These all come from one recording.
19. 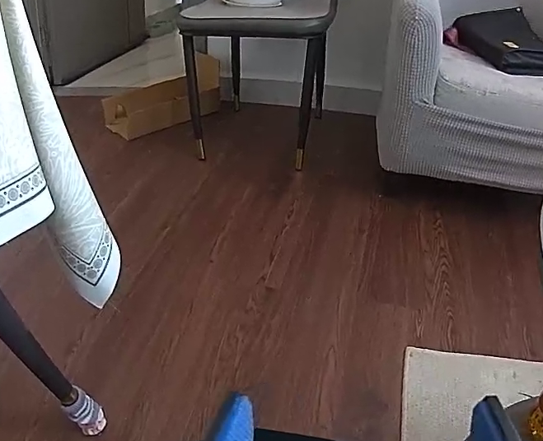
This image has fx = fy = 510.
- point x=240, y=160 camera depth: 1488 millimetres.
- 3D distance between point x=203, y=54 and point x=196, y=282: 1073 millimetres.
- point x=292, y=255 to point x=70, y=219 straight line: 661 millimetres.
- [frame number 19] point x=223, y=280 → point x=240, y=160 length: 534 millimetres.
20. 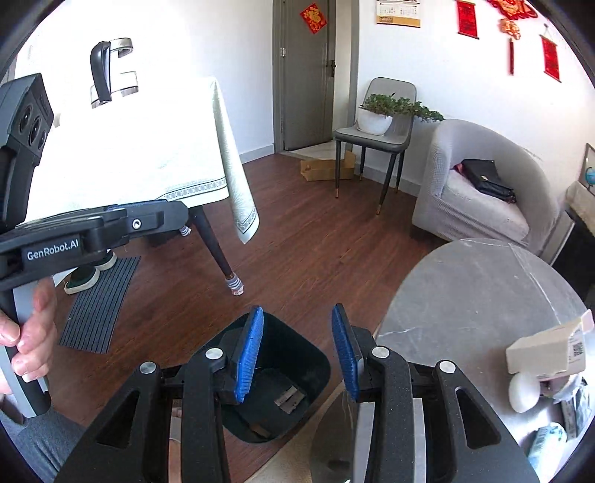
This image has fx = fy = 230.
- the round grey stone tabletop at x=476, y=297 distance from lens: 180 millimetres.
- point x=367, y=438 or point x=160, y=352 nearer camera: Point x=367, y=438.
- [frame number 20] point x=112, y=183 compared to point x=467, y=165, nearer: Point x=112, y=183.
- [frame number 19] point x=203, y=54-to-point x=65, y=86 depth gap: 376 millimetres.
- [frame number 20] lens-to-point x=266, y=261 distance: 984 millimetres.
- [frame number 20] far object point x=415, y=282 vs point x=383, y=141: Point x=383, y=141.
